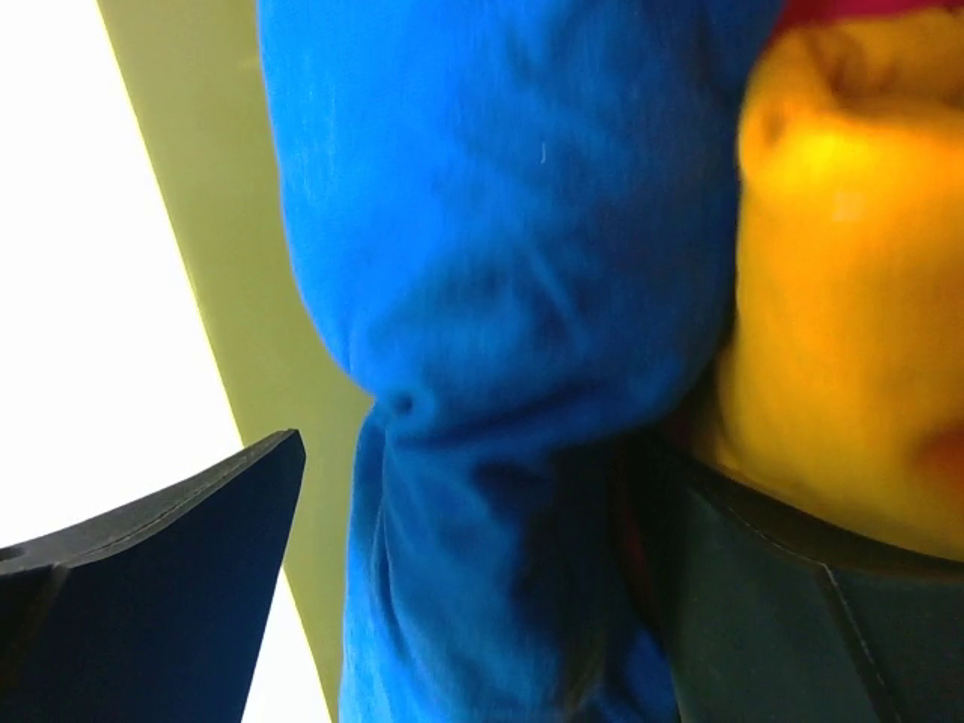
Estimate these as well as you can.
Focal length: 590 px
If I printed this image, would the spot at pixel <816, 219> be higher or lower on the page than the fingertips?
higher
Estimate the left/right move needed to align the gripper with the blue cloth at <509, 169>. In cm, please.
0.9 to the right
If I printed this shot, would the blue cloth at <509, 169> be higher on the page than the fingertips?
yes
